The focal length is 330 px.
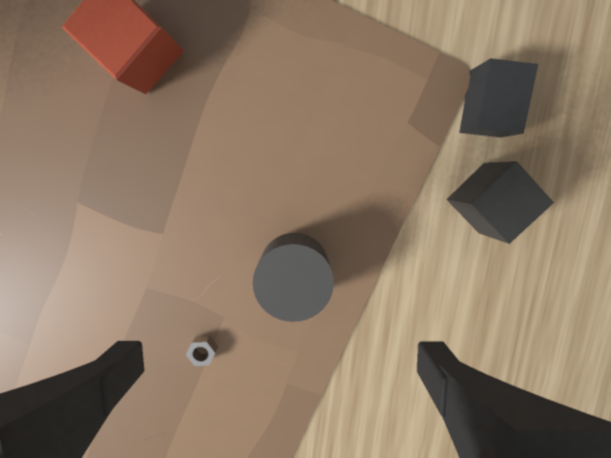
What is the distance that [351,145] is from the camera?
0.639 ft

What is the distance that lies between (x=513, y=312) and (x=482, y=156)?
0.344 feet

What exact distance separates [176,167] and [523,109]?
0.195 metres

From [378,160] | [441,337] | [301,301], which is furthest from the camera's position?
[441,337]

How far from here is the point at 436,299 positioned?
0.214 metres

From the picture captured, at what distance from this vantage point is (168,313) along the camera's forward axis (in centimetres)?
21.1

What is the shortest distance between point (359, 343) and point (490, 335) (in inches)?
3.44

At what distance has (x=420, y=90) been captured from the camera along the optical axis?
0.190 metres

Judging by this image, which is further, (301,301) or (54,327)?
(54,327)

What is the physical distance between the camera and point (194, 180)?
0.646ft

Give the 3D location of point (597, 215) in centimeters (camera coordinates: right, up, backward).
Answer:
(18.3, 0.9, -20.6)

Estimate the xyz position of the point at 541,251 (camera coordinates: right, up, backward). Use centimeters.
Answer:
(15.0, -1.4, -20.9)

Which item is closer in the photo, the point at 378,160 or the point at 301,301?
the point at 301,301

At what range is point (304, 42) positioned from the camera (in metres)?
0.184

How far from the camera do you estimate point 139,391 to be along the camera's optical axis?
22.0 cm

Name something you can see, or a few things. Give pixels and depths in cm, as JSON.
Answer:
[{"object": "block", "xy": [123, 41], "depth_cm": 15.3}, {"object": "cylinder", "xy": [293, 278], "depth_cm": 17.4}, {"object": "nut", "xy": [200, 357], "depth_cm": 21.2}, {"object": "cube", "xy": [500, 200], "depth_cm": 17.2}]

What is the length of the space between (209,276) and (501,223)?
6.73 inches

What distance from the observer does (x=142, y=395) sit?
0.221 m
